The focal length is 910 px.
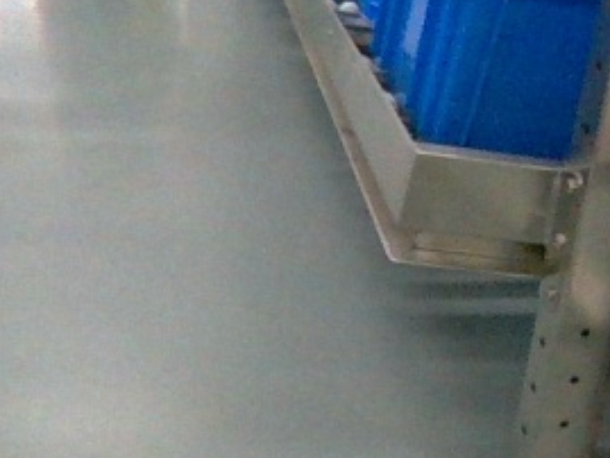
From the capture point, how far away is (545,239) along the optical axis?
83.0cm

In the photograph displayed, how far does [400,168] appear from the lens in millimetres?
823

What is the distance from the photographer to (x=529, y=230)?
0.827 m

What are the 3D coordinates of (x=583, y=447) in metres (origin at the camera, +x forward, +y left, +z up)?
(0.867, -0.263, -0.209)

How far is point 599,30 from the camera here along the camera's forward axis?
2.398 ft

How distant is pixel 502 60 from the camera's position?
31.63 inches

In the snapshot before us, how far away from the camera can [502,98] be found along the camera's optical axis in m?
0.820

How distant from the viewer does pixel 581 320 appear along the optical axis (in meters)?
0.804

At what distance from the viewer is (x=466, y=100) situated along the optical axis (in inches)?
32.46

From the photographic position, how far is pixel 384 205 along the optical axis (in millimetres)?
908

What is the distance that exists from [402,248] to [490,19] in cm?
20.9

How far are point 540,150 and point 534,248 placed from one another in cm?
8.7

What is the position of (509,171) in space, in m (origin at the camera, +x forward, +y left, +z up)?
(0.799, -0.172, 0.047)

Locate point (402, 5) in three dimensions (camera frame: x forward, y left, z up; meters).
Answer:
(1.007, -0.101, 0.235)
